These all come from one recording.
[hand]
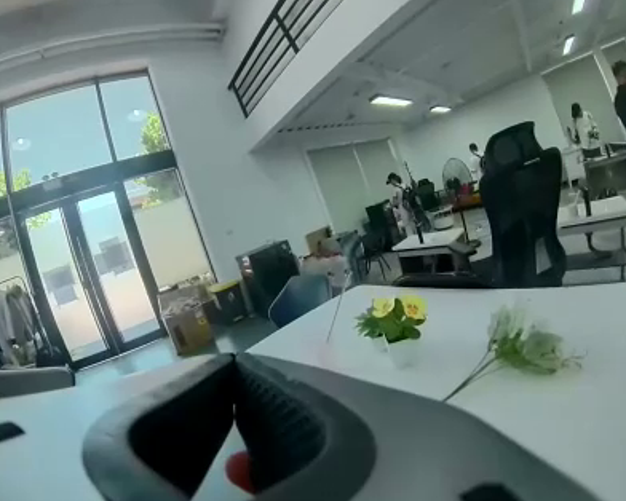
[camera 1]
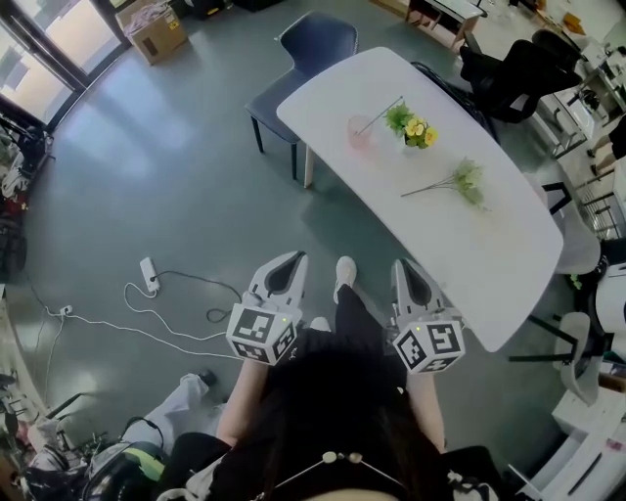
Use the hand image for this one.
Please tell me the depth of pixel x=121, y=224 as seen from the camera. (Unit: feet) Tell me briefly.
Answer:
Estimated at 8.5 feet.
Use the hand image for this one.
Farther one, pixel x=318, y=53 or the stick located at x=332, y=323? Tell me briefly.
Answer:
Pixel x=318, y=53, by depth.
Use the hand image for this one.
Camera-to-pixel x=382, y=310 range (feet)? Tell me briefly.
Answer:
1.6 feet from the camera.
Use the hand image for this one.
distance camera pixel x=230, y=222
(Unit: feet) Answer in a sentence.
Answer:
The camera is 11.2 feet from pixel x=230, y=222.
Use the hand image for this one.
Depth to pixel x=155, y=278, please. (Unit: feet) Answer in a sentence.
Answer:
I'd say 9.4 feet.
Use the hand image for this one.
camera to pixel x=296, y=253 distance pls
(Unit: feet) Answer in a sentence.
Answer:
It's about 13.1 feet away.
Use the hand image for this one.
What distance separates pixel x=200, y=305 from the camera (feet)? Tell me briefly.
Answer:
Close to 8.1 feet.
